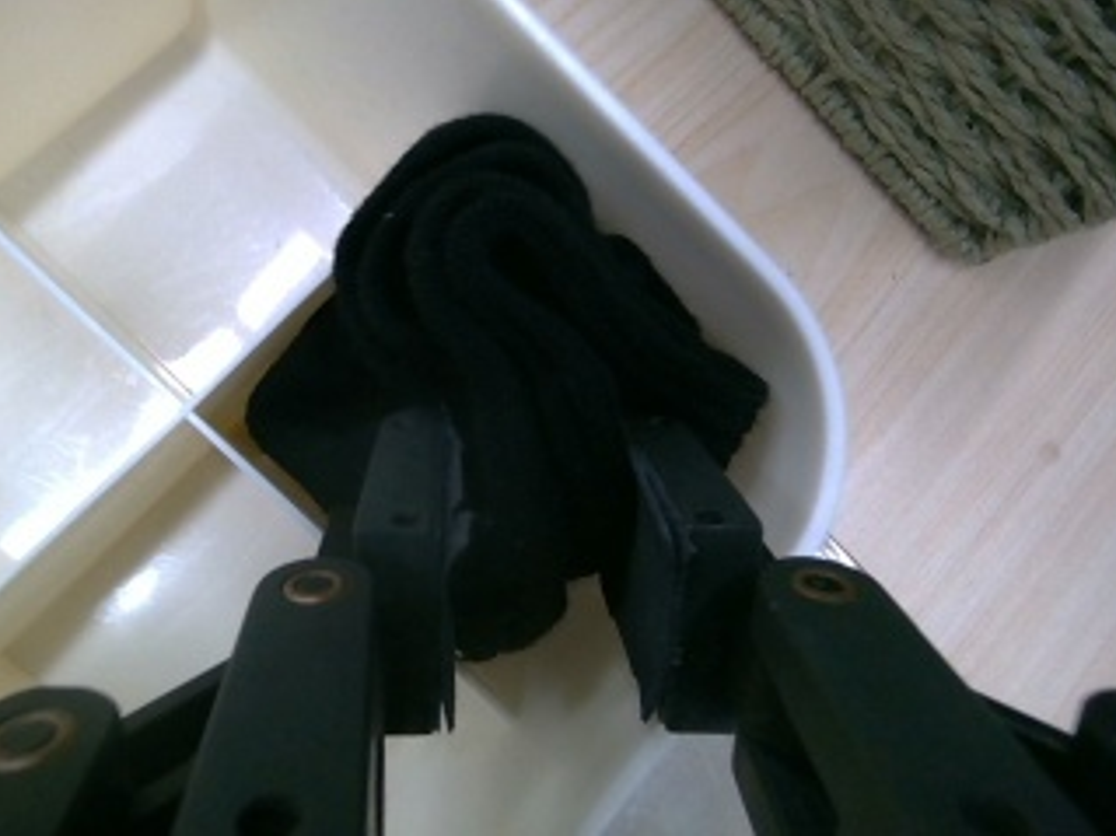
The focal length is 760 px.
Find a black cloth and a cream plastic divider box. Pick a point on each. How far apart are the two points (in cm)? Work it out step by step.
Black cloth: at (502, 316), depth: about 7.8 cm
Cream plastic divider box: at (40, 180), depth: about 14.3 cm
Gap across the image: about 9.1 cm
Depth gap = 14.3 - 7.8 = 6.5 cm
Distance = sqrt(gap across the image^2 + depth gap^2) = sqrt(9.1^2 + 6.5^2) = 11.2 cm
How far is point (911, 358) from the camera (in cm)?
18.4
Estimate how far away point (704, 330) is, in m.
0.089
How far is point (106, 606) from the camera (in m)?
0.141
